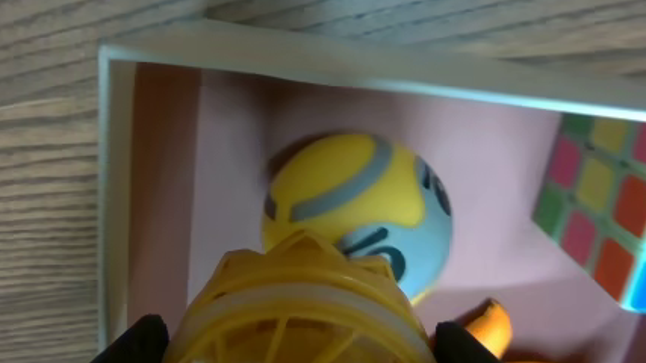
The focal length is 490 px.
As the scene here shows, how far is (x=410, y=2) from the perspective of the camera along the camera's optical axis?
0.163 metres

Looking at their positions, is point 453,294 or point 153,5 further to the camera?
point 453,294

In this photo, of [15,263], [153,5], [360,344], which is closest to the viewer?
[360,344]

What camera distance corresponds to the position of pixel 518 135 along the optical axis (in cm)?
17.7

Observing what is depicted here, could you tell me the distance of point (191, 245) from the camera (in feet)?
0.609

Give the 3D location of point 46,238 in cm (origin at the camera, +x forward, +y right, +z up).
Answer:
(18.4, -10.6, -2.2)

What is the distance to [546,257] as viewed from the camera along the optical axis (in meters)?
0.194

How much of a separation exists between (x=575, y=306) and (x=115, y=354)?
0.602ft

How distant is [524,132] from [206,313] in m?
0.137

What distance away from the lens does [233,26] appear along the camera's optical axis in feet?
0.500

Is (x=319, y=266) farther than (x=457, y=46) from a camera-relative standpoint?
No

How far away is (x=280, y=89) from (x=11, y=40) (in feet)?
0.302

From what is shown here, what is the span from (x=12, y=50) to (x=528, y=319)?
0.708 feet

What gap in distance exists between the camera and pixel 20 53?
0.528ft

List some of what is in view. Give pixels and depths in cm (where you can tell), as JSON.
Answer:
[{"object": "round yellow lattice toy", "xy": [304, 345], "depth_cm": 8.0}, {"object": "yellow-and-blue ball", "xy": [359, 207], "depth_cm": 13.1}, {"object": "box wall", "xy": [117, 195]}]

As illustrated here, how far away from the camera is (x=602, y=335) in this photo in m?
0.205

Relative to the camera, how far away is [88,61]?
0.535 ft

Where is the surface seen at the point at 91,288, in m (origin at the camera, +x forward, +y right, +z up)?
(0.193, -0.092, -0.042)
